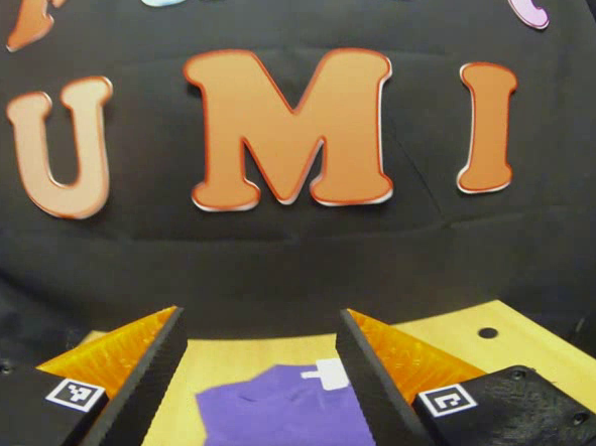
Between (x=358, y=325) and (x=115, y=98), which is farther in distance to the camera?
(x=115, y=98)

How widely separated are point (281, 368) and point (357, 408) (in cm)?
20.0

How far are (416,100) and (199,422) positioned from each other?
2.602ft

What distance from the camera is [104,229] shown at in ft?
1.908

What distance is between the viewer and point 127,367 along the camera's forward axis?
86 millimetres

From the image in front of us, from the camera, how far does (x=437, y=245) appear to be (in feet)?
2.143

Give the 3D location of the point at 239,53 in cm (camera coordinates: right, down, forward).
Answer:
(-9.8, -33.8, 48.9)

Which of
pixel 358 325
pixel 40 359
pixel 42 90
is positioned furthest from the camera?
pixel 40 359

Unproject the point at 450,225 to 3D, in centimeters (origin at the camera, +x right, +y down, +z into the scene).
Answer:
(32.2, 1.2, 62.9)

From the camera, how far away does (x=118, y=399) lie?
67 millimetres

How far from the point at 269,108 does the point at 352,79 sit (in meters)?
0.162

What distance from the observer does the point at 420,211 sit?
627 mm

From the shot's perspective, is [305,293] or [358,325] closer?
[358,325]

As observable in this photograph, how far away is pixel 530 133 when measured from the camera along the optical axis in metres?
0.541

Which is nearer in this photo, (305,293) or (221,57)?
(221,57)

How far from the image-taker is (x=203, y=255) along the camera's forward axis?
0.620m

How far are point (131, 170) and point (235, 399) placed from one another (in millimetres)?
541

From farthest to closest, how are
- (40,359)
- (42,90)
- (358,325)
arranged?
(40,359) > (42,90) > (358,325)

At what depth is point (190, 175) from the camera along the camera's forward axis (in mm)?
560

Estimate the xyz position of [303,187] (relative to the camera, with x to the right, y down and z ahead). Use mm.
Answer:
(10, -73, 585)

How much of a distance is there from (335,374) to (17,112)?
94.9 cm

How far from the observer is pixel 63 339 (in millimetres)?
699

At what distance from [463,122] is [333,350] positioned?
61.7 cm
